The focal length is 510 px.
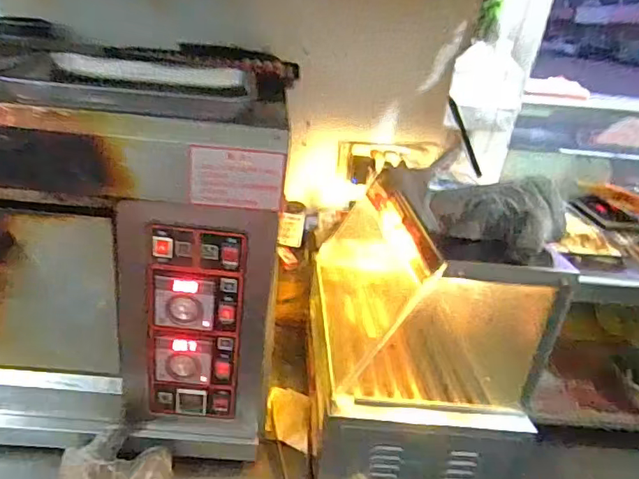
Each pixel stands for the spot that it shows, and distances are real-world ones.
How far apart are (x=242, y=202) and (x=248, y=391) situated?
1.189ft

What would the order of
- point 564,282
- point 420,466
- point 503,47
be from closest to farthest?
point 564,282
point 420,466
point 503,47

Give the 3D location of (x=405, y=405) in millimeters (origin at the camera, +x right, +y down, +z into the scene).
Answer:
(146, 287, 883)

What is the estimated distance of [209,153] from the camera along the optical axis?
676mm

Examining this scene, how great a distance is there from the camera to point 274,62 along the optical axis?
43.19 inches

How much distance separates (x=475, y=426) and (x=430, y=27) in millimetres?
1125

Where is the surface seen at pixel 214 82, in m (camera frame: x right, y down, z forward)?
(-0.182, -0.269, 0.860)

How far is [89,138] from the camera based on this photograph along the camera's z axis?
666mm

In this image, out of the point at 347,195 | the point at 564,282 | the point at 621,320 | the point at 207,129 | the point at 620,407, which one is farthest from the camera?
the point at 621,320

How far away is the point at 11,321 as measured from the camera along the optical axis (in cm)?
80.0

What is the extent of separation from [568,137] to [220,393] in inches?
82.17

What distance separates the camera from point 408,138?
1.576 m

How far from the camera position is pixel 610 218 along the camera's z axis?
7.680 feet

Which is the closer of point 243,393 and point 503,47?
point 243,393

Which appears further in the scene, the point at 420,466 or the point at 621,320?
the point at 621,320

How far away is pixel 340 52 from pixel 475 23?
0.387 m

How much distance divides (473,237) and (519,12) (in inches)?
32.06

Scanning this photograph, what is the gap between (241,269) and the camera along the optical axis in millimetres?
768

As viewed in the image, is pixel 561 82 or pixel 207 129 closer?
pixel 207 129

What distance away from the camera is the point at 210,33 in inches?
60.63

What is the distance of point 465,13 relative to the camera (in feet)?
4.753

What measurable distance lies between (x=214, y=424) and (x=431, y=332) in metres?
0.489

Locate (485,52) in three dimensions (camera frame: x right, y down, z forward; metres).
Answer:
(0.448, -0.509, 1.433)
